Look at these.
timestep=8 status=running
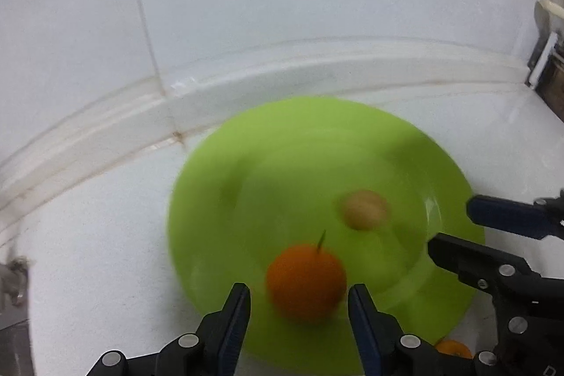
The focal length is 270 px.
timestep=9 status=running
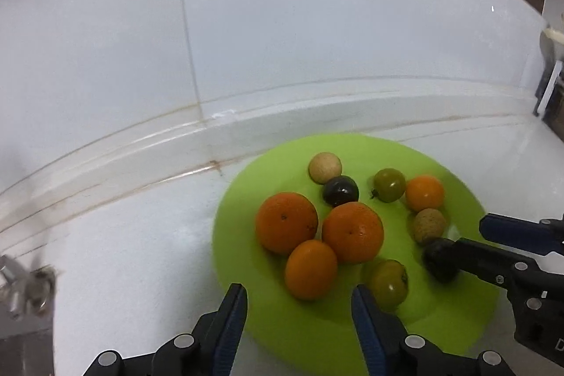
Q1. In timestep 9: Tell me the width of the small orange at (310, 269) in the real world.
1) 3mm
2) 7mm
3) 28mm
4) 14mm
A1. 3

